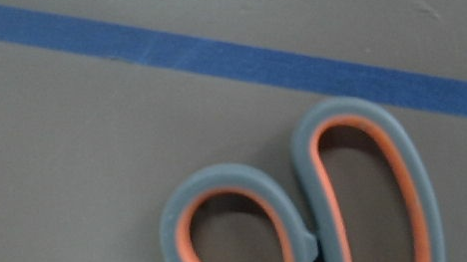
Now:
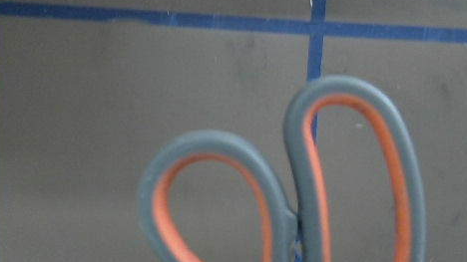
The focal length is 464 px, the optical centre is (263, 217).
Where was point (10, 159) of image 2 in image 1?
out of view
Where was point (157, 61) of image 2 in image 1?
out of view
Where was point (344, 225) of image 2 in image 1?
out of view
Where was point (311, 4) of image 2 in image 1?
out of view
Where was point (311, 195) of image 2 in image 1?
moved
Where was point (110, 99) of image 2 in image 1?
out of view
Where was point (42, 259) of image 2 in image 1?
out of view
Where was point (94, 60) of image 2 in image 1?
out of view
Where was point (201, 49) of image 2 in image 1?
out of view
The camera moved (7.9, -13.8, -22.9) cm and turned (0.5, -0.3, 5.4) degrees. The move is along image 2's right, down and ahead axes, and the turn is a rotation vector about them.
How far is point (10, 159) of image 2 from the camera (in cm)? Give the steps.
Match in image 1: out of view, so can't triangulate
Depth by eye ≈ 34.7 cm
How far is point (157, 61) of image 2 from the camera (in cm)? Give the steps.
Match in image 1: out of view, so can't triangulate
Depth by eye ≈ 33.7 cm
